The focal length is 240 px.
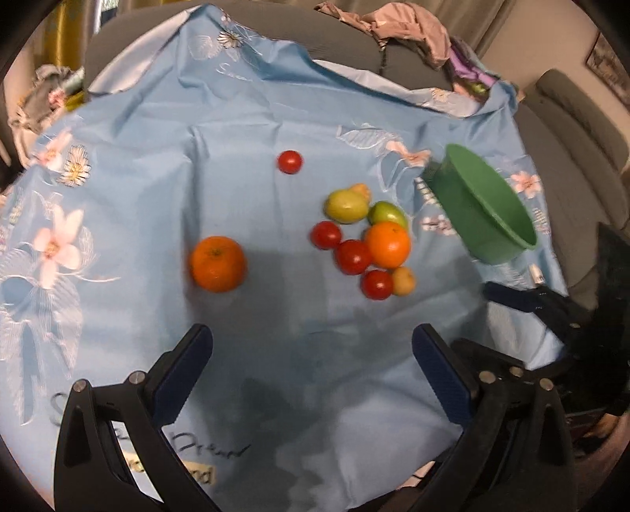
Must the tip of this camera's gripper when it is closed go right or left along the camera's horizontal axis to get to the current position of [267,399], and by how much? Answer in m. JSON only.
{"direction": "left", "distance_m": 0.031}

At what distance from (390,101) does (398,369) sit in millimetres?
631

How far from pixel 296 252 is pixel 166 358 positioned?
151 mm

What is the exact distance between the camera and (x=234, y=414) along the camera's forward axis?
121mm

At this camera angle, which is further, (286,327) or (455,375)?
(286,327)

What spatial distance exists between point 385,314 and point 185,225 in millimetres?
178

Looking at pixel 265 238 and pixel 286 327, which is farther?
pixel 265 238

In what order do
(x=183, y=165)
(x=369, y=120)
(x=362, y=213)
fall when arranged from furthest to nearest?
(x=369, y=120) > (x=362, y=213) > (x=183, y=165)

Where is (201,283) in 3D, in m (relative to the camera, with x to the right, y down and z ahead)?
(-0.080, 0.018, 0.153)

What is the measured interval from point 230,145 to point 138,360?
0.242 meters

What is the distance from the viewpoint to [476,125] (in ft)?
1.835

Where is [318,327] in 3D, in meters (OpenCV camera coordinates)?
(0.002, 0.053, 0.180)

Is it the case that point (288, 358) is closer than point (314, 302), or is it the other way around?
point (288, 358)

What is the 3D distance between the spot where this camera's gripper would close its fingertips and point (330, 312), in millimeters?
61

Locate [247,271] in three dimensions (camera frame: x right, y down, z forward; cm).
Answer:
(-5.5, 1.1, 18.8)

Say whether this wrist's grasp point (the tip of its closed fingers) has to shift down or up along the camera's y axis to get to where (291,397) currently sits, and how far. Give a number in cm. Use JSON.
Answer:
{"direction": "down", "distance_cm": 5.8}

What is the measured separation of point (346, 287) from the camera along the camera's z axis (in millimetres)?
206

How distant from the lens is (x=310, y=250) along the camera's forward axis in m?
0.217

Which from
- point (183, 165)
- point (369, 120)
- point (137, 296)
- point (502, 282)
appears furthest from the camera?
point (369, 120)

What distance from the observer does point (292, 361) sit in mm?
158

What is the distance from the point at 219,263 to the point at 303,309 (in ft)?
0.241

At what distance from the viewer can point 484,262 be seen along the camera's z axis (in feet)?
0.909

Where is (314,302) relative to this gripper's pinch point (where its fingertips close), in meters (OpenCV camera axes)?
(-0.001, 0.001, 0.060)

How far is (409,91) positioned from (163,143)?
1.899 feet

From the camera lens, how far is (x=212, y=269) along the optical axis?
0.492 ft

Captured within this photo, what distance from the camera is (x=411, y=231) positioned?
0.269 m

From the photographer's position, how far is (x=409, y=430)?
142 millimetres
